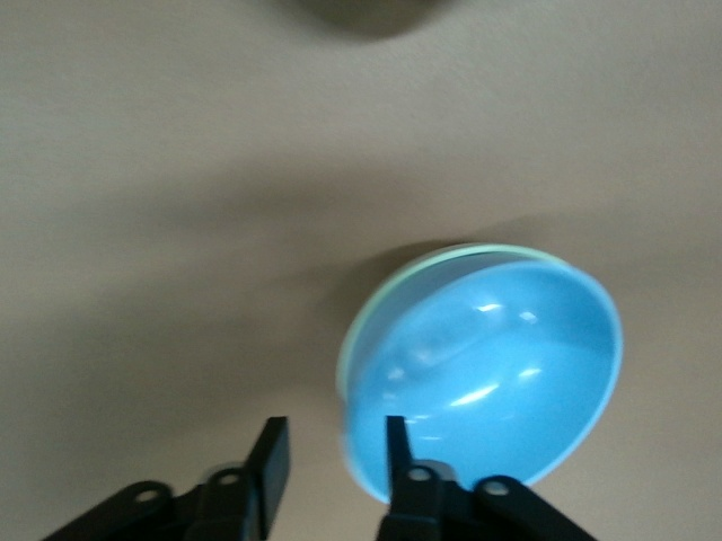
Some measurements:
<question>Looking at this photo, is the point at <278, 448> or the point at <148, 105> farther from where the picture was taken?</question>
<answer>the point at <148, 105></answer>
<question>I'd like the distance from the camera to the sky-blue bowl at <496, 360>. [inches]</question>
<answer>approx. 9.6 inches</answer>
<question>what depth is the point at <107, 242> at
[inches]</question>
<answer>approx. 9.3 inches</answer>
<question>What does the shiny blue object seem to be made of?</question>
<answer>glossy plastic</answer>
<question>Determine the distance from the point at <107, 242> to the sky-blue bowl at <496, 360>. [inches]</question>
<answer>approx. 8.8 inches</answer>
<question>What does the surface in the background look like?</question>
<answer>plain beige-grey surface</answer>
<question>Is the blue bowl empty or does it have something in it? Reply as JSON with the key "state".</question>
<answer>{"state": "empty"}</answer>
